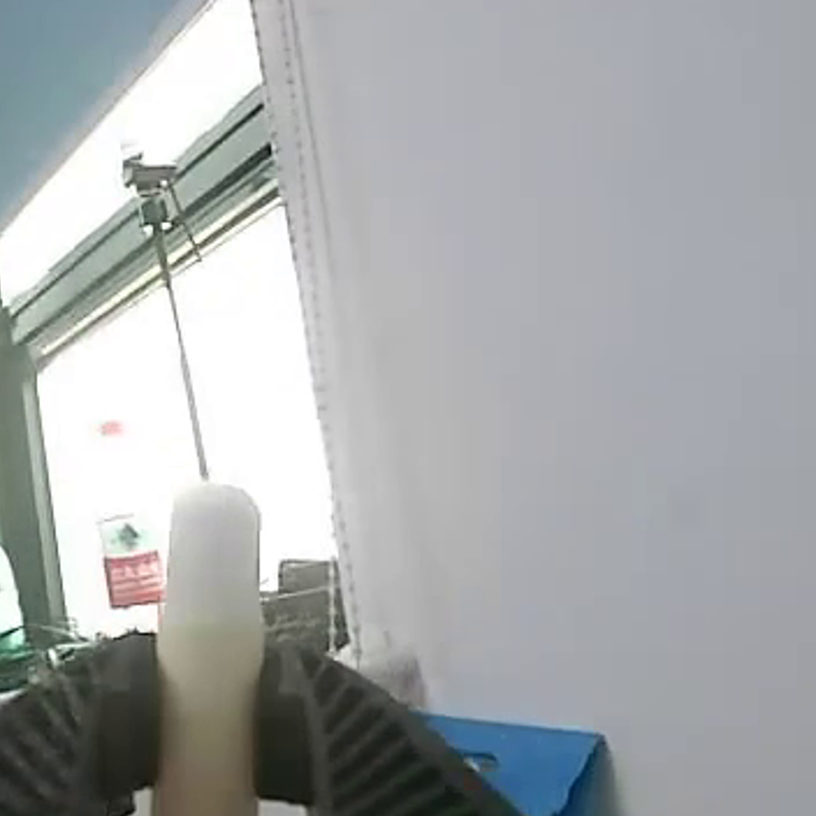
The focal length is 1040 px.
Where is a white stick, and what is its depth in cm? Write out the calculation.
Position in the image: (209, 643)
Edges: (161, 748), (252, 750)
Span in the image = √((252 − 161)² + (750 − 748)²) = 91 px
Actual span ≈ 1.1 cm
Depth = focal length × actual span / span in the image = 1040 × 1.1 / 91 = 12.6 cm
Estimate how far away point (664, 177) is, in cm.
53.1
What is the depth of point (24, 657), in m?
1.48
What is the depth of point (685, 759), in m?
0.53
